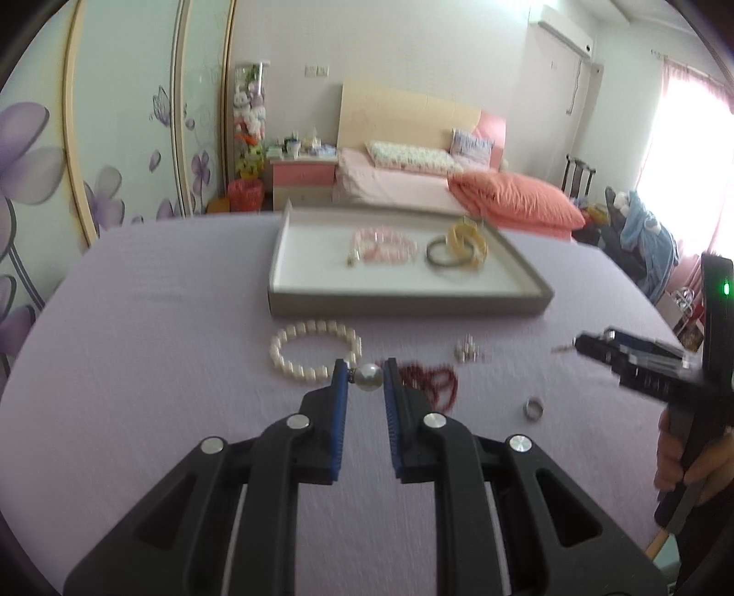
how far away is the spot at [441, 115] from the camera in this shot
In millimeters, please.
around 1870 millimeters

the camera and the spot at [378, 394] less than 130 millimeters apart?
no

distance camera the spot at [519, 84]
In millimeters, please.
around 1735 millimeters

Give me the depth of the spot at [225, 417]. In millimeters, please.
around 175 millimeters

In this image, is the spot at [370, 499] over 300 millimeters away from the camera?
no

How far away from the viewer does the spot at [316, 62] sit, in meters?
around 1.495 meters

